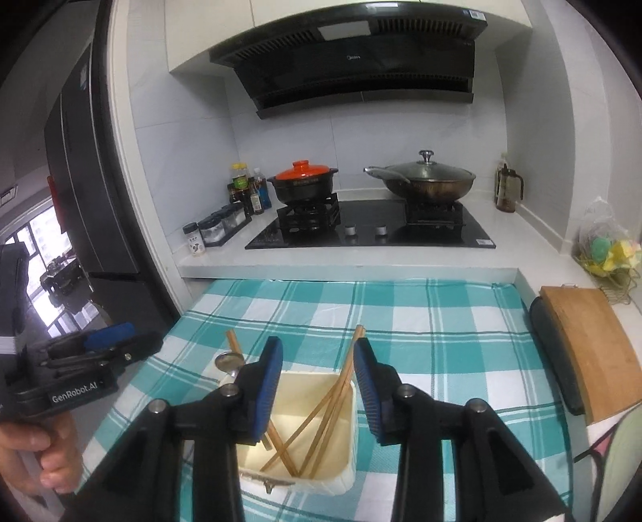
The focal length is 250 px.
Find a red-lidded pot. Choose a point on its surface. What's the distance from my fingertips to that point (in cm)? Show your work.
Where the fingertips would meet: pixel (318, 345), depth ≈ 12.9 cm
Red-lidded pot: pixel (306, 182), depth ≈ 73.1 cm
Forward = object depth − fingertip depth = 73.1 − 12.9 = 60.2 cm
Right of the fingertips ≈ -3.4 cm
Down from the fingertips ≈ -33.5 cm
Straight-line distance = √(forward² + right² + down²) = √(60.2² + (-3.4)² + (-33.5)²) = 69.0 cm
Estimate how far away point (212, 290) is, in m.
0.672
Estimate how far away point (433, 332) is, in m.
0.424
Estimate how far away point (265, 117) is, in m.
0.865
